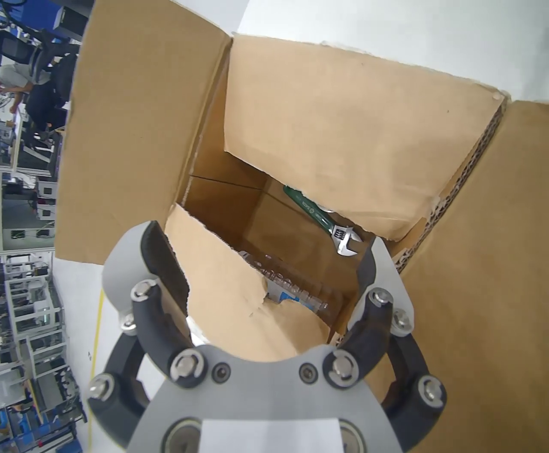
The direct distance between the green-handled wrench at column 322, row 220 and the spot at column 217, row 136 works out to 19 cm.
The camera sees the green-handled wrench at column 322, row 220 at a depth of 32 cm.
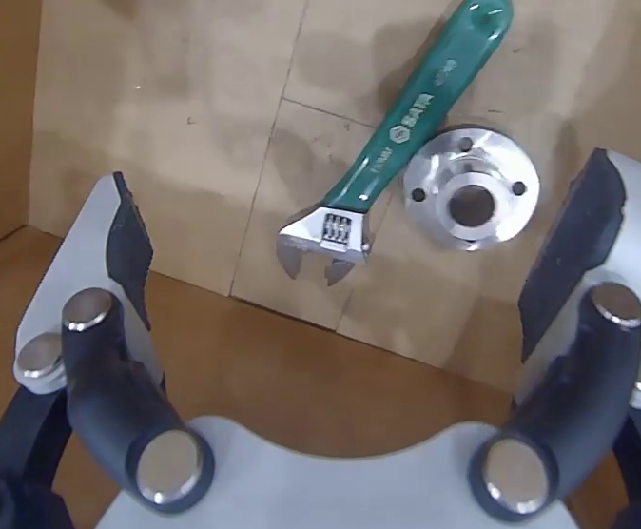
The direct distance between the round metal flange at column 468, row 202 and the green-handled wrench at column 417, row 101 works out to 5 cm.
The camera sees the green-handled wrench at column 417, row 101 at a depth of 17 cm.
